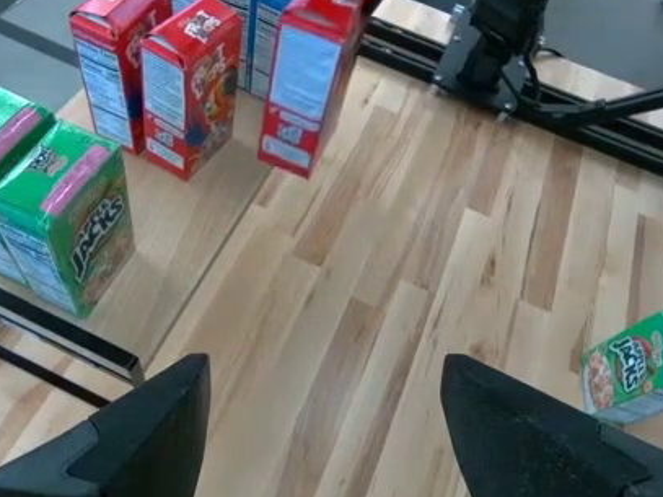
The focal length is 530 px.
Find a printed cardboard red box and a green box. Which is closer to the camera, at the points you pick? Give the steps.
Printed cardboard red box: at (320, 21), depth ≈ 29.4 cm
Green box: at (649, 367), depth ≈ 48.7 cm
Depths: 29.4 < 48.7
Closer to the camera: printed cardboard red box
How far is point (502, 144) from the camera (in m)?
0.746
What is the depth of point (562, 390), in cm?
57.0
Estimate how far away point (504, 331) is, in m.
0.596
